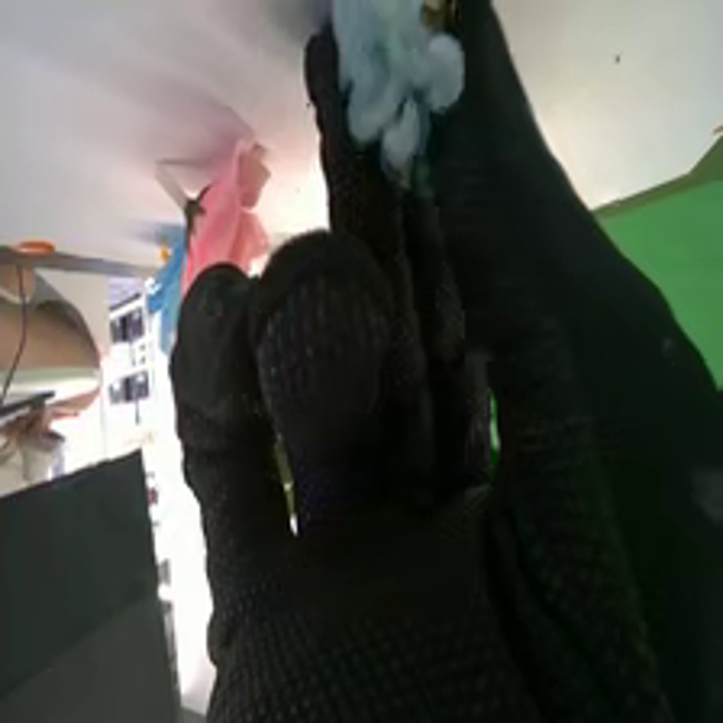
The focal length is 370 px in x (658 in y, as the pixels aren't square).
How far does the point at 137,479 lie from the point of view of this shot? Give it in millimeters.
Close to 739 millimeters.
